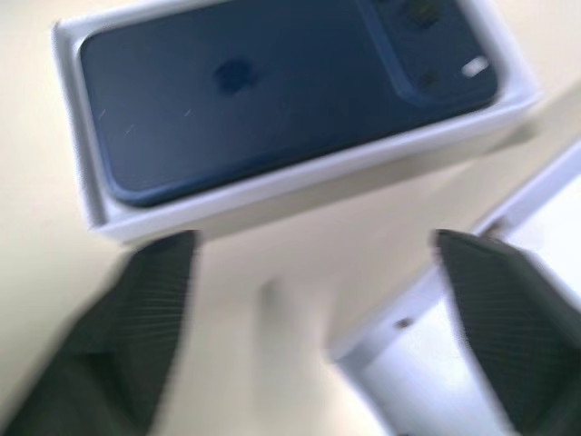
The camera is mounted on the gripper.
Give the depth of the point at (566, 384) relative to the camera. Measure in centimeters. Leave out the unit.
6.1

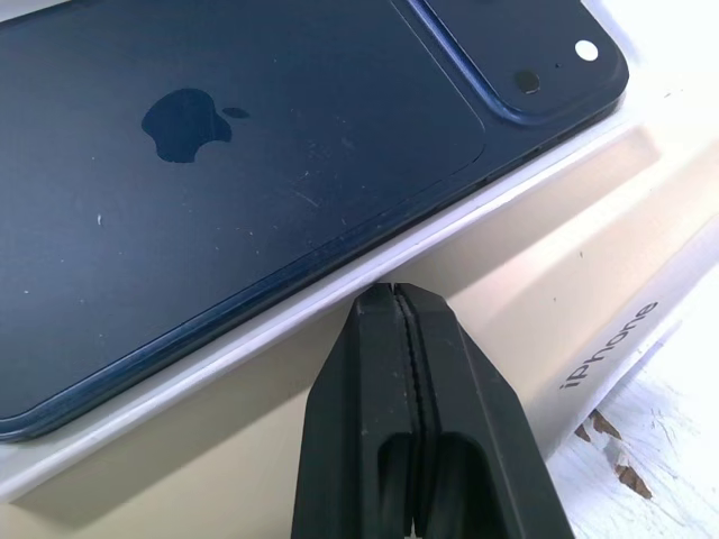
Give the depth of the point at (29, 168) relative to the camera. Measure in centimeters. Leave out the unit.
8.7

